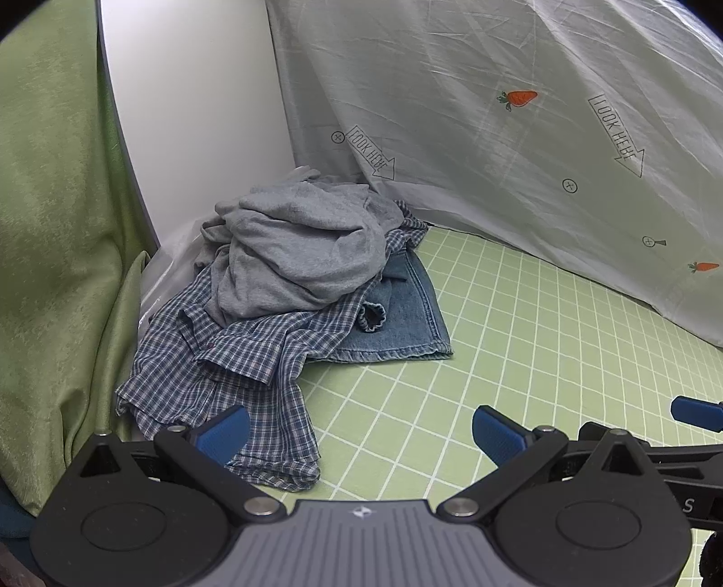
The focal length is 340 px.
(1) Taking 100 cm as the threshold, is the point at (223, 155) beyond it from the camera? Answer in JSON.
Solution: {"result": false}
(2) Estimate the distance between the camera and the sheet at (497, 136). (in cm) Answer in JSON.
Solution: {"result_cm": 48.6}
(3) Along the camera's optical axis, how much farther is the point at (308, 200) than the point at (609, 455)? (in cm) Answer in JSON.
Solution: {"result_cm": 36.4}
